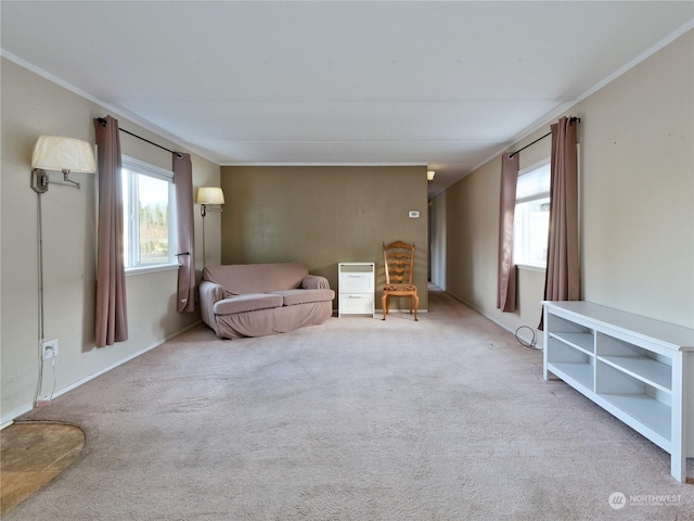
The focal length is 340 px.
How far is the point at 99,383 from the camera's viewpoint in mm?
2693

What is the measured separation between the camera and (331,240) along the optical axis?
5496 mm

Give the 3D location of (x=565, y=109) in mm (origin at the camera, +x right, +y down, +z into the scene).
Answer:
(1949, -1349, 3043)

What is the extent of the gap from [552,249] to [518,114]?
1326mm

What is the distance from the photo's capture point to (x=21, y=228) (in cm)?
222

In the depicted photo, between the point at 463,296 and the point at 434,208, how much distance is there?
3525 millimetres

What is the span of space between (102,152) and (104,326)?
4.66 feet

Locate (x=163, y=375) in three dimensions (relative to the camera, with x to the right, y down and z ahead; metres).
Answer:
(-1.54, 0.96, 2.86)

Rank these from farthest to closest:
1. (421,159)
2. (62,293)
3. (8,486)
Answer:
(421,159) → (62,293) → (8,486)

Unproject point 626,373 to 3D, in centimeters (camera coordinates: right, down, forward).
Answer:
(170, 69, 208)

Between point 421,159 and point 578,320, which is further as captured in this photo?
point 421,159

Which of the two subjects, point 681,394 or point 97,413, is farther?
point 97,413

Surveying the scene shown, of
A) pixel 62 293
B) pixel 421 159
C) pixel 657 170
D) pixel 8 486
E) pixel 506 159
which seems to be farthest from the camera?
pixel 421 159

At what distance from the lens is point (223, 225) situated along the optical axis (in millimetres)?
5477

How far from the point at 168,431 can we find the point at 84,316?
142 centimetres

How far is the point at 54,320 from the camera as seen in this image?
2.48m

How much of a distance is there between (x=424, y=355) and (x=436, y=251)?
607 cm

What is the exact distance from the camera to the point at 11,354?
2168 mm

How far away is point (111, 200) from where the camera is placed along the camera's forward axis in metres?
2.81

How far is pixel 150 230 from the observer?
3750mm

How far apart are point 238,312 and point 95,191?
1771mm

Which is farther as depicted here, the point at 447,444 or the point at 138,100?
the point at 138,100

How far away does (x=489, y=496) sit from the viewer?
1.47 meters
